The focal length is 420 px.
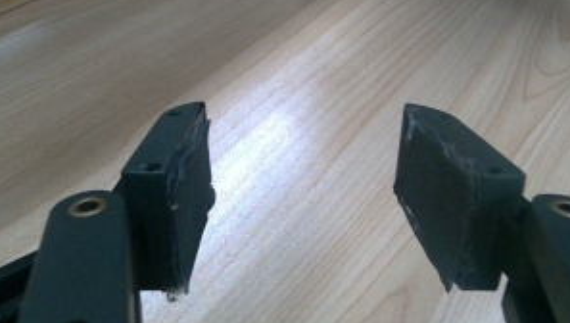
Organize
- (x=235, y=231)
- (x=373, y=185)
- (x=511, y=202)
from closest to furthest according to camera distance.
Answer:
(x=511, y=202)
(x=235, y=231)
(x=373, y=185)

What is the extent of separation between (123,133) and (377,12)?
0.548 ft

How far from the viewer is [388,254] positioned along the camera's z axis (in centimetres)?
17.3

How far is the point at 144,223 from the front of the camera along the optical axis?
0.262ft

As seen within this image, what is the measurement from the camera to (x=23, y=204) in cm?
15.8

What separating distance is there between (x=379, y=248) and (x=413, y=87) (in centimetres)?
9.7

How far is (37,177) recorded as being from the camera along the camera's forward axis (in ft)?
0.539

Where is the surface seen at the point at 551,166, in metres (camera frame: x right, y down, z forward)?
(0.135, 0.002, 0.212)

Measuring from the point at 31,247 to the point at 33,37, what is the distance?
0.110m

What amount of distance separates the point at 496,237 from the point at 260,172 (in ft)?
0.380

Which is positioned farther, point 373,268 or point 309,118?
point 309,118

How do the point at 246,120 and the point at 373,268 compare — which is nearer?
the point at 373,268

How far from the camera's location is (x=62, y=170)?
168 millimetres

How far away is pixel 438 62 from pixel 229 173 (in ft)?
0.463

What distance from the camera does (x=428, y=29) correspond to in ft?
0.831

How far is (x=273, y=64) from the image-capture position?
217mm

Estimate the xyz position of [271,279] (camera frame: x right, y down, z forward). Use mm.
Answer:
(-5, 45, 160)

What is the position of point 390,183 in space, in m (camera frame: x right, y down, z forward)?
(0.048, 0.010, 0.191)

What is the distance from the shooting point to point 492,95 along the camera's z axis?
23.2cm

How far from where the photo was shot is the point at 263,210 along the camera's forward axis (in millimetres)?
174

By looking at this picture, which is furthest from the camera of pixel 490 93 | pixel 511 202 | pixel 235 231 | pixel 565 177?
pixel 490 93

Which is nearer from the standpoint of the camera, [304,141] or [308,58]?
[304,141]

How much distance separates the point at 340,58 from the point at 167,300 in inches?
5.91
